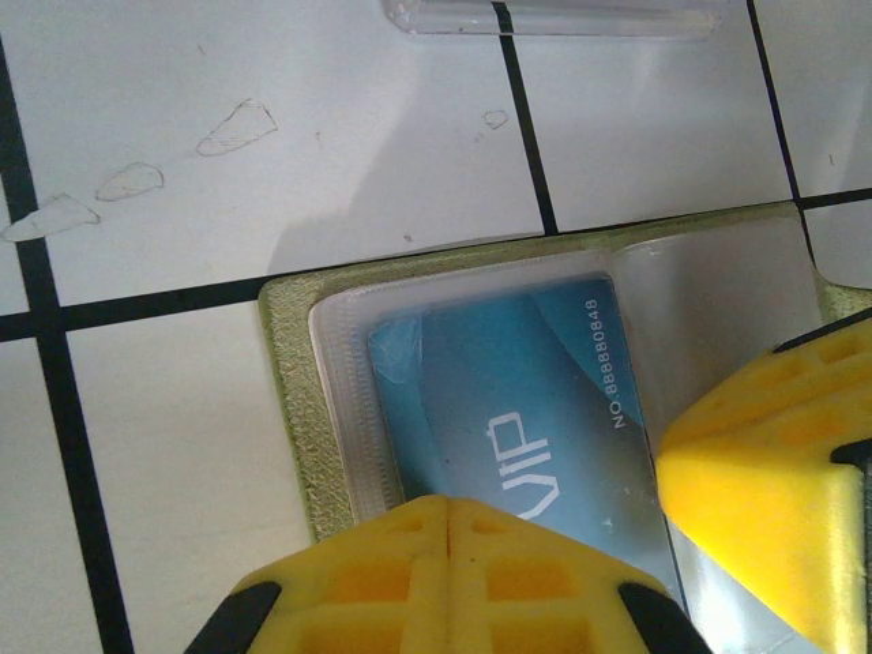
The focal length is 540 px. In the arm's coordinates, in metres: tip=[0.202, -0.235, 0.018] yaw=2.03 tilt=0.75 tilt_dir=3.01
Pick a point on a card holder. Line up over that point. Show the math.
Card holder: pixel (289, 410)
Going straight down, the gripper lands at: (413, 514)
Error right in the image ≈ -0.025 m
Error up in the image ≈ 0.020 m
Image right, in the arm's axes = (cos(yaw), sin(yaw)) = (cos(2.03), sin(2.03)) = (-0.443, 0.896)
Image up, in the arm's axes = (-sin(yaw), cos(yaw)) = (-0.896, -0.443)
Move = error right × image right + error up × image up = -0.025 × (-0.443, 0.896) + 0.020 × (-0.896, -0.443) = (-0.007, -0.031) m
New position = tip + move = (0.202, -0.235) + (-0.007, -0.031) = (0.195, -0.266) m
Length of the move = √((-0.007)² + (-0.031)²) = 0.032 m
Already lined up (within 0.02 m)? 0.032 ≥ 0.02, so no
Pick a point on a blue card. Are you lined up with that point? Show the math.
Blue card: pixel (504, 410)
Going straight down, the gripper lands at: (413, 514)
Error right in the image ≈ 0.013 m
Error up in the image ≈ 0.020 m
Image right, in the arm's axes = (cos(yaw), sin(yaw)) = (cos(2.03), sin(2.03)) = (-0.443, 0.896)
Image up, in the arm's axes = (-sin(yaw), cos(yaw)) = (-0.896, -0.443)
Move = error right × image right + error up × image up = 0.013 × (-0.443, 0.896) + 0.020 × (-0.896, -0.443) = (-0.024, 0.003) m
New position = tip + move = (0.202, -0.235) + (-0.024, 0.003) = (0.178, -0.232) m
Length of the move = √((-0.024)² + 0.003²) = 0.024 m
Lined up (within 0.02 m)? 0.024 ≥ 0.02, so no
